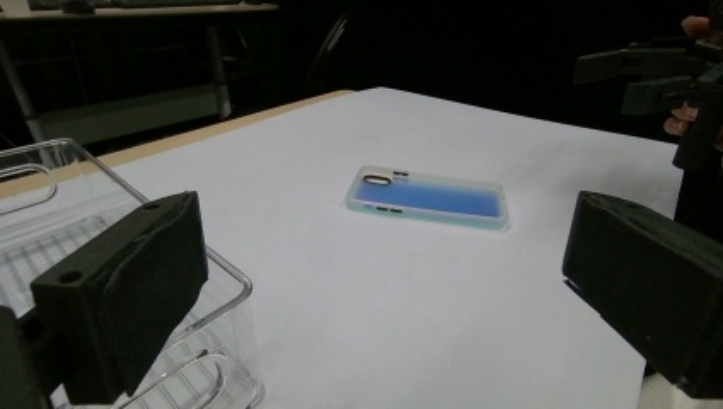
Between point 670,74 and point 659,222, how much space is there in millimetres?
351

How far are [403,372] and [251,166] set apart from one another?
0.982 ft

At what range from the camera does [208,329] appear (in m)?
0.149

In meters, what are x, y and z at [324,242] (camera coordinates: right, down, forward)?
(-0.029, 0.031, 0.305)

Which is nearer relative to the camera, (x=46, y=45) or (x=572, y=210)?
(x=572, y=210)

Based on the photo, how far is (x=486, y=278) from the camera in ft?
0.888

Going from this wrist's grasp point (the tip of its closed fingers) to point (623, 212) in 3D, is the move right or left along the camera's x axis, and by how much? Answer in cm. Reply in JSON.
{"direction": "right", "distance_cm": 4.6}

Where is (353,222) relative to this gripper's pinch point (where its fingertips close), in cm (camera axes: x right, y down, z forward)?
(-1.6, 1.4, 22.0)

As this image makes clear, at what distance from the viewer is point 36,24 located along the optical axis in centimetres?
86.5

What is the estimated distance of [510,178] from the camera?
0.412m

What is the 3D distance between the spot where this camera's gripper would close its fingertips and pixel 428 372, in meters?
0.134

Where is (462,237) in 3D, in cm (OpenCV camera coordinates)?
(8.7, 2.8, 31.5)

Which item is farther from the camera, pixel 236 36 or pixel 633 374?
pixel 236 36

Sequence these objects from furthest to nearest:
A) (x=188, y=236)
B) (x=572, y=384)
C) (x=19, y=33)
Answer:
1. (x=19, y=33)
2. (x=572, y=384)
3. (x=188, y=236)

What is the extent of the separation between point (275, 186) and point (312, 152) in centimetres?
9.6

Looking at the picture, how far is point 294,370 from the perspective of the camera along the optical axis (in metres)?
0.205

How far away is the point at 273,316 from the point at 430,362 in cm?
10.1

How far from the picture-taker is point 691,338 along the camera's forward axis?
62mm

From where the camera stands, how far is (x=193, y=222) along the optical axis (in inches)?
3.34

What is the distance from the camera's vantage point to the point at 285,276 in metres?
0.269

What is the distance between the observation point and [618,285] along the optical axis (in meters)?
0.077

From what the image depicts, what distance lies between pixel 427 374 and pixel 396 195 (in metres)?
0.198

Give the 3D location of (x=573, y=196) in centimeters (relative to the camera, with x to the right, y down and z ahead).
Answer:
(22.0, -0.8, 38.0)

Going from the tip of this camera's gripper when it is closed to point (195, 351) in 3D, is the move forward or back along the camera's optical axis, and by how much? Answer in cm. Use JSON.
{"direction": "forward", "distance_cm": 3.8}

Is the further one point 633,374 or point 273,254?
point 273,254

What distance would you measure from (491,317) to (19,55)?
6.301 feet

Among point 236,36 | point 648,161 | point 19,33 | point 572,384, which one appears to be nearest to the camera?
point 572,384
